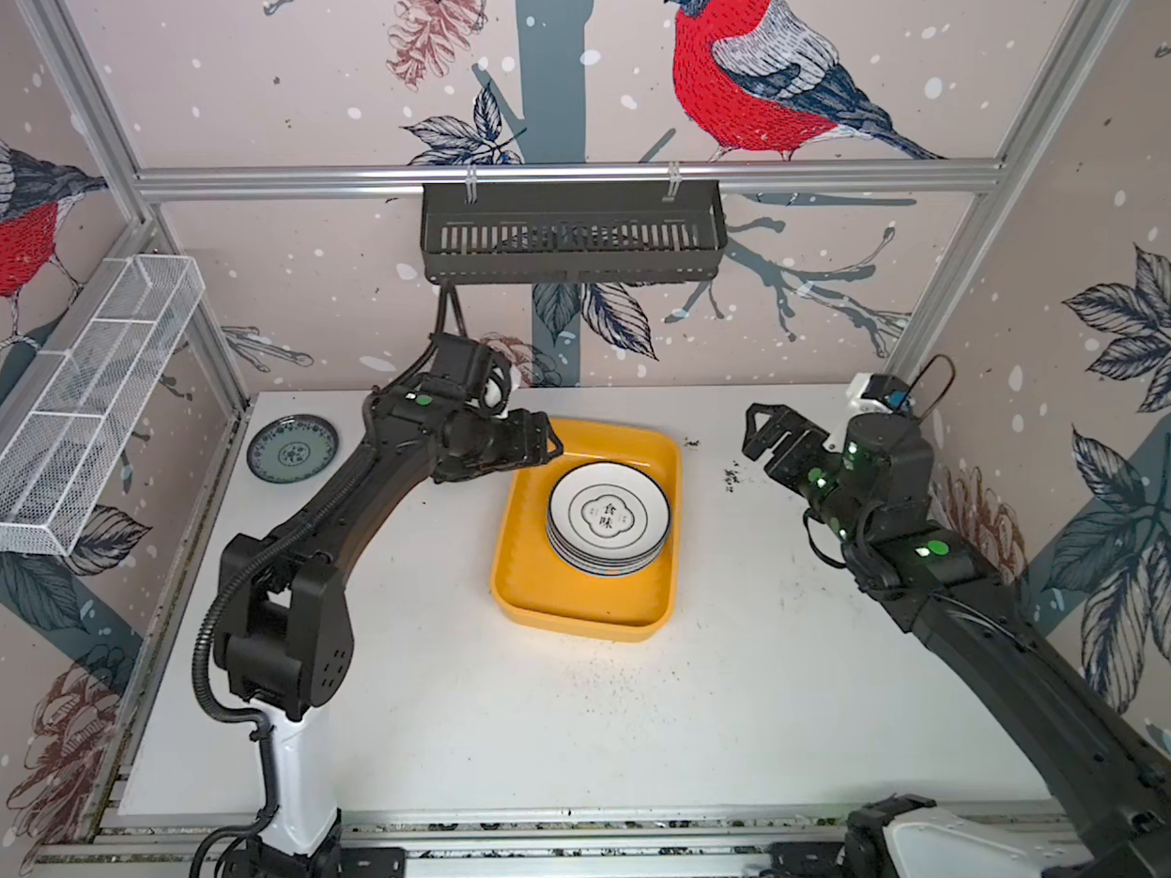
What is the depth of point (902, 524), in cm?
58.0
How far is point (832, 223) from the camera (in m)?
1.025
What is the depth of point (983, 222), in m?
0.986
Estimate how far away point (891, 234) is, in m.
1.036
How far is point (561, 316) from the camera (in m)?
1.161
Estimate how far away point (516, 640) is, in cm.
93.0
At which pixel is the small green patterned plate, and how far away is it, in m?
(294, 448), 1.151 m
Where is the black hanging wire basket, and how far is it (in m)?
(474, 232), 0.952 m
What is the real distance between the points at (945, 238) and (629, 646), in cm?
77.7
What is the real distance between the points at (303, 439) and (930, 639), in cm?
95.7
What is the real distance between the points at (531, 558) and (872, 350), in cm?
72.4
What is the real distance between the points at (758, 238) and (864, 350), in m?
0.333
